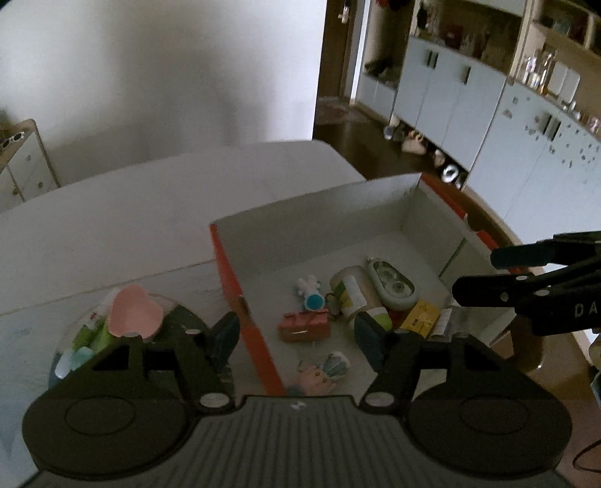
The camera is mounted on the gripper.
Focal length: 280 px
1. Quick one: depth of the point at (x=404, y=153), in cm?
219.9 centimeters.
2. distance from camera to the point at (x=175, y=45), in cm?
73.9 centimeters.
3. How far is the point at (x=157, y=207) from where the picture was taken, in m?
0.392 meters.
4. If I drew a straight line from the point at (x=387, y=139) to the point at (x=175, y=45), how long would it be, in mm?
2095 millimeters.
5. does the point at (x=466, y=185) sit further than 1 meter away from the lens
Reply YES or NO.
YES.
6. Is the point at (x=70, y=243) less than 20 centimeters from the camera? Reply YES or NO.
NO.
